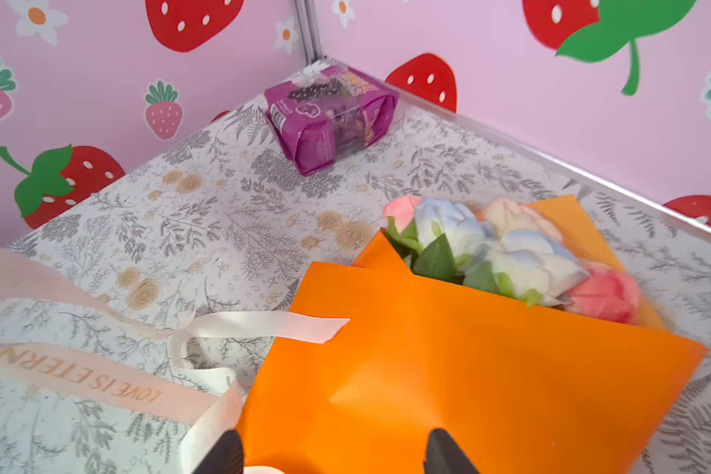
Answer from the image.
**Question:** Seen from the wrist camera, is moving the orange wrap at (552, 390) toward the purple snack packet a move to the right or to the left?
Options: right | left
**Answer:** left

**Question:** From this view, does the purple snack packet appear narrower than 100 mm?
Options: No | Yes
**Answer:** No

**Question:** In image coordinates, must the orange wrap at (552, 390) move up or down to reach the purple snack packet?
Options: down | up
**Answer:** up

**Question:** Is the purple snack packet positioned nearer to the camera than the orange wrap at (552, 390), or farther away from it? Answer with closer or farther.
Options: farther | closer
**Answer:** farther

